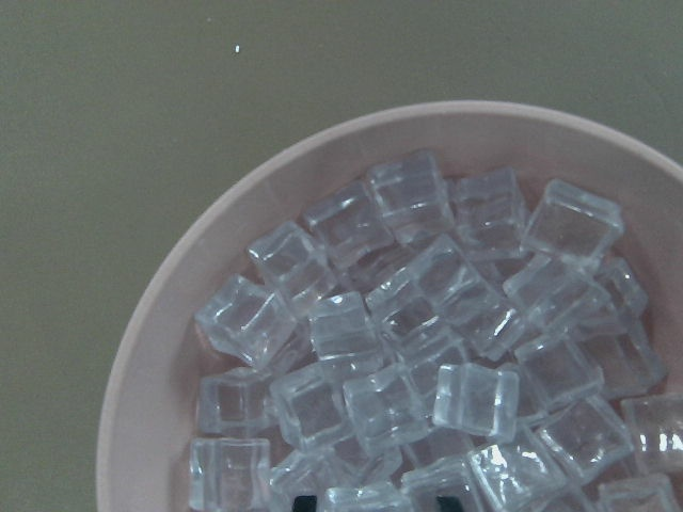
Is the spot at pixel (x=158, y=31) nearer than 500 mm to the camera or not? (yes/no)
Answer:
Yes.
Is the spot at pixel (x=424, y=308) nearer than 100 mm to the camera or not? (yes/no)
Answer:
No.
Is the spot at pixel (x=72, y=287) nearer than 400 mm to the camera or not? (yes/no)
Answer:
Yes.
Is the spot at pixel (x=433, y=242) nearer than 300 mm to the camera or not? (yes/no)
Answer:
Yes.
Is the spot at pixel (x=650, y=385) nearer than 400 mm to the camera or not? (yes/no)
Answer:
Yes.
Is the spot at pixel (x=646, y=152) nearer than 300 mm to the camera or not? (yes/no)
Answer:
Yes.
